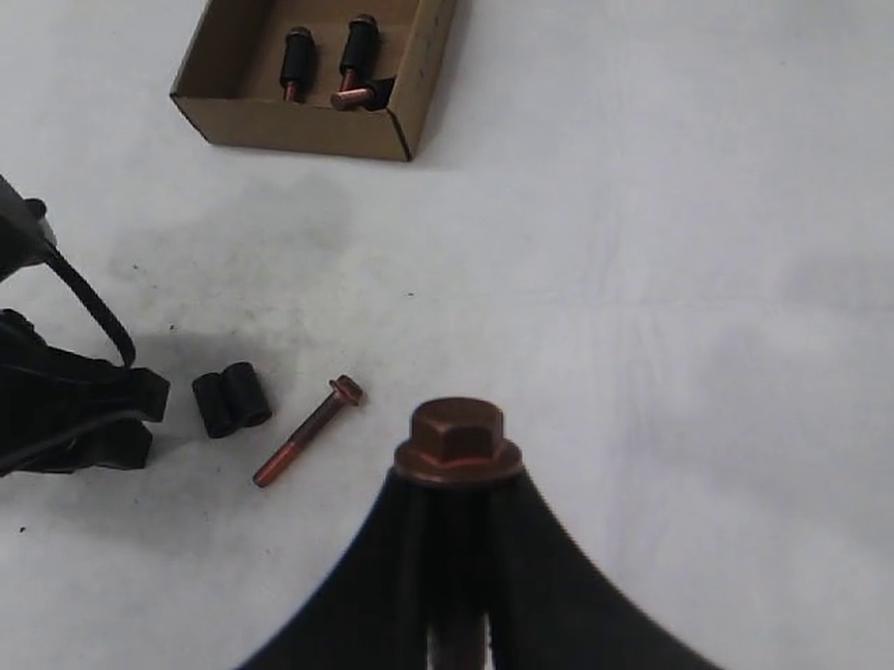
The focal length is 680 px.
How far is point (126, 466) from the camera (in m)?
0.381
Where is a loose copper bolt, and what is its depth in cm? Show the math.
Position in the image: (306, 432)
Endpoints: (256, 472), (355, 382)
Apparent span = sqrt((355 - 256)**2 + (472 - 382)**2) = 134 px
Real span ~ 7.2 cm
Depth = focal length * real span / apparent span = 680 * 7.2 / 134 = 36.5 cm
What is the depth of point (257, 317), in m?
0.418
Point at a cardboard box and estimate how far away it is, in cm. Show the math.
Position in the image: (292, 122)
Endpoints: (184, 59), (435, 82)
Apparent span = sqrt((435 - 184)**2 + (82 - 59)**2) = 252 px
Real span ~ 16.3 cm
Depth = focal length * real span / apparent span = 680 * 16.3 / 252 = 44.0 cm
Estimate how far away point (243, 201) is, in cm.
45.4
